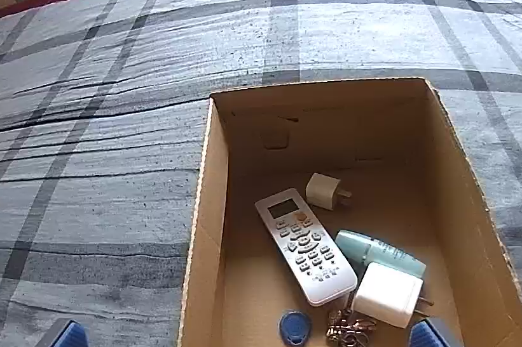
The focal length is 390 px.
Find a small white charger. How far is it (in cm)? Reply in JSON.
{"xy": [387, 293], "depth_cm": 30.3}
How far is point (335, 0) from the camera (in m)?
0.698
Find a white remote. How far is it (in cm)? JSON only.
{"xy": [320, 268], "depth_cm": 33.2}
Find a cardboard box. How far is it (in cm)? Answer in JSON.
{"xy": [380, 136], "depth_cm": 39.7}
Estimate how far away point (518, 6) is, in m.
0.637
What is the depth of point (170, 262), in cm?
38.8
